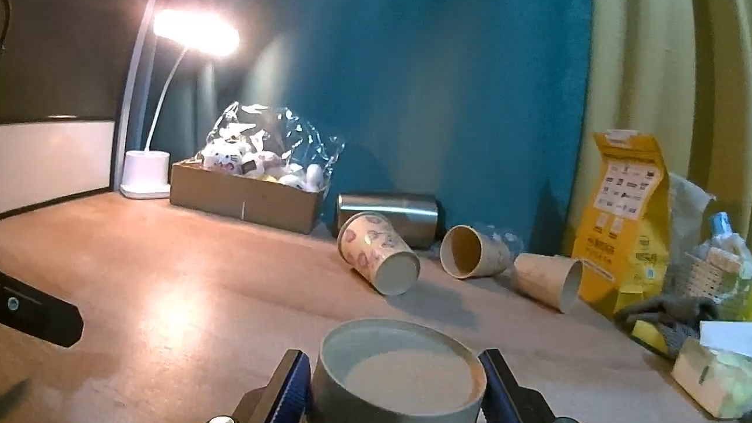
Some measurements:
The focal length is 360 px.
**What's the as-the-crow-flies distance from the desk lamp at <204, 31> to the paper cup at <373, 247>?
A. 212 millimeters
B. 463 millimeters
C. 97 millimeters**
B

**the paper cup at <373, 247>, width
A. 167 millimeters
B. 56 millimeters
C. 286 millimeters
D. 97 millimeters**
B

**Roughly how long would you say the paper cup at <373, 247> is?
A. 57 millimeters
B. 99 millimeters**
B

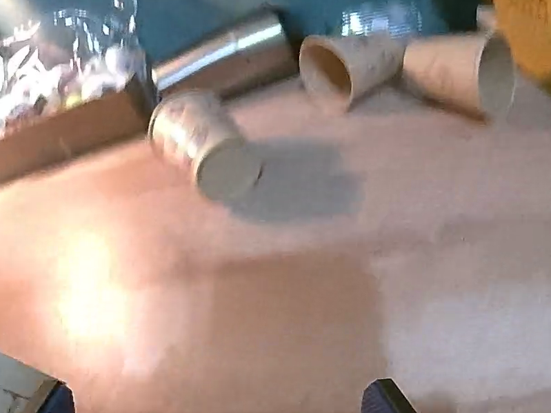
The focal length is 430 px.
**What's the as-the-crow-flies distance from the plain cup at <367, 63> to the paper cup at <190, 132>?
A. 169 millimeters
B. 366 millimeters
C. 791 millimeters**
A

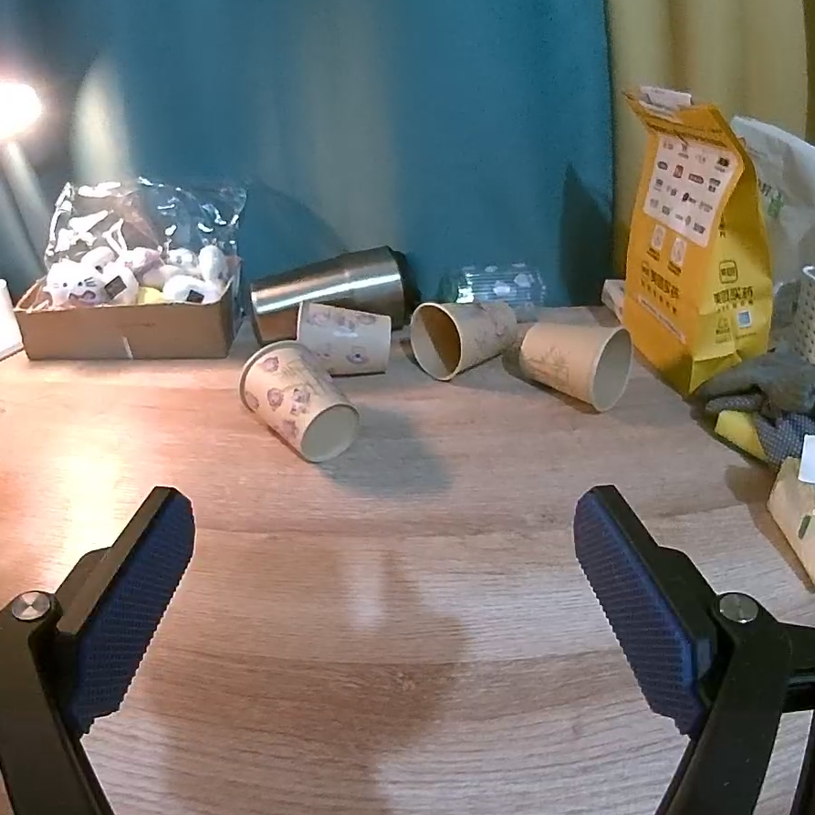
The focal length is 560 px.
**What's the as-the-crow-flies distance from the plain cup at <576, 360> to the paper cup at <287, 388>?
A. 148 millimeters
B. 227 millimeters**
B

